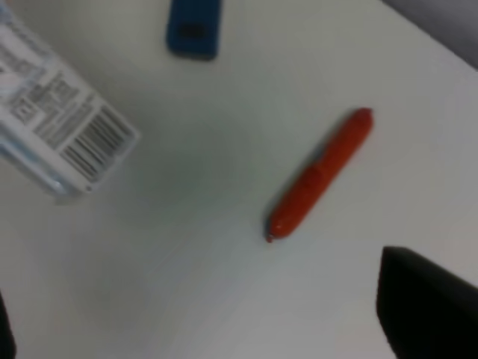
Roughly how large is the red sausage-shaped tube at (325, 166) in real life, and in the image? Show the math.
Actual size: about 16.6 cm
Opposite edges: (267, 241), (370, 109)
Size in pixels = sqrt((370 - 267)^2 + (241 - 109)^2) = 167 px
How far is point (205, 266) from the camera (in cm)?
40.8
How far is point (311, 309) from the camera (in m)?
0.401
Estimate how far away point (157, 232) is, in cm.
41.7
